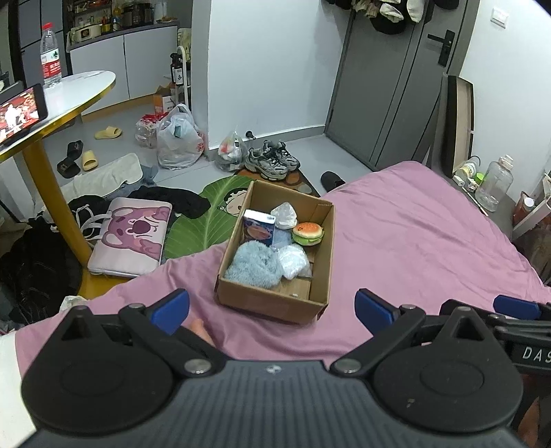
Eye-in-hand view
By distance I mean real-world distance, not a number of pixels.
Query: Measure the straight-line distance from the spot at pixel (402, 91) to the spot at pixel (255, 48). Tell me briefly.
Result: Best guess: 33.0in.
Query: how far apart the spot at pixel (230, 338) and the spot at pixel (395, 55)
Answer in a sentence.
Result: I get 60.9in.
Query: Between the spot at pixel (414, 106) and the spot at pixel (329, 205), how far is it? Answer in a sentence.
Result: They're about 45.6in apart.
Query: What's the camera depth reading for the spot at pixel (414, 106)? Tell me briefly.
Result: 44.7in or so.
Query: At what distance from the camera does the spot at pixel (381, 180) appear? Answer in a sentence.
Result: The camera is 26.4in from the spot at pixel (381, 180).
